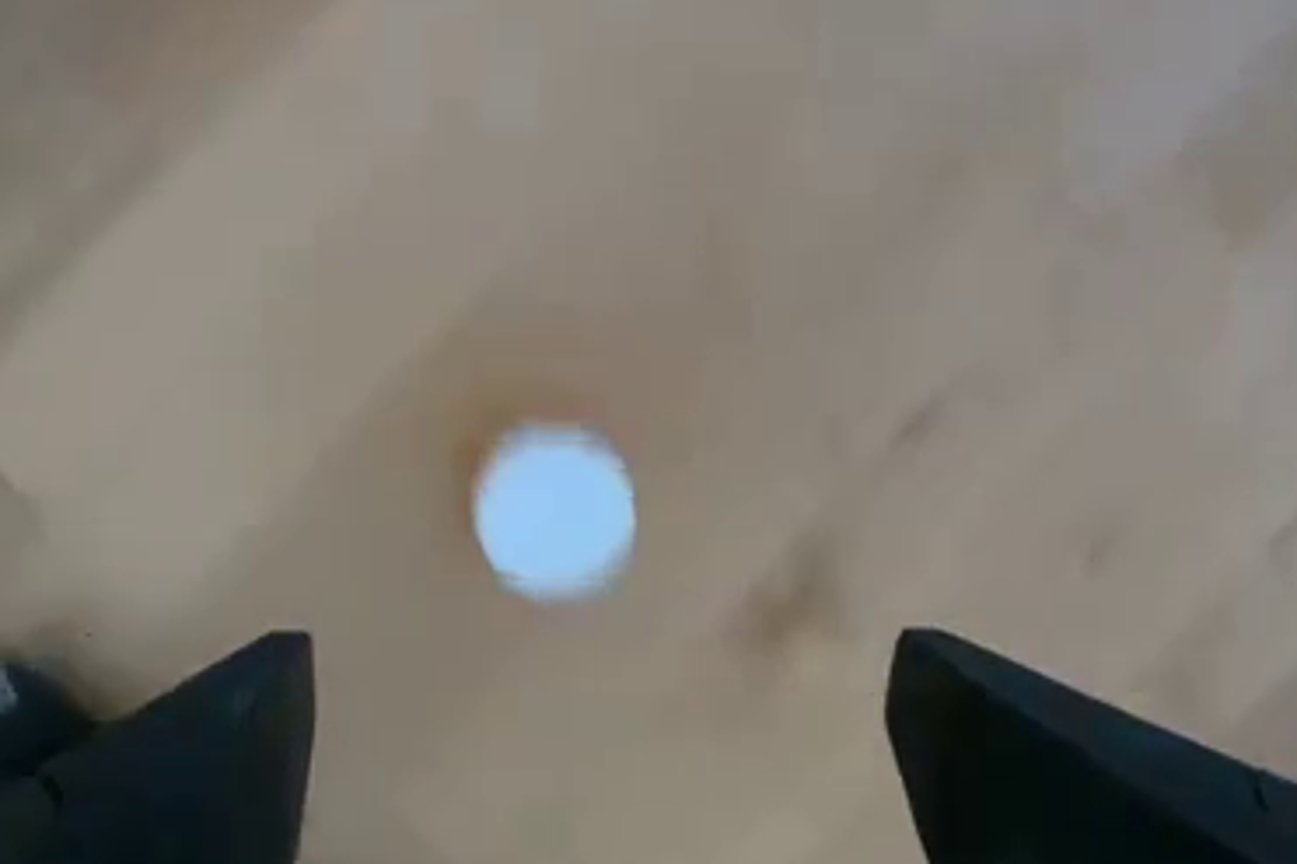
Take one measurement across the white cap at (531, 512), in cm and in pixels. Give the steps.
Real span ≈ 4.6 cm
Edges: (473, 512), (634, 512)
Apparent span = 634 - 473 = 161 px
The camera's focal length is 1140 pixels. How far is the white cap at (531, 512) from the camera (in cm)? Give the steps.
Distance from the camera = focal length · real span / apparent span = 1140 · 4.6 / 161 = 32.6 cm
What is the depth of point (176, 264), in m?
0.356
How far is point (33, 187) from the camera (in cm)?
34.6
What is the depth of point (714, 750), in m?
0.417
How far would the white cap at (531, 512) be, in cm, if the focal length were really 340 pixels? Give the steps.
Distance from the camera = focal length · real span / apparent span = 340 · 4.6 / 161 = 9.7 cm
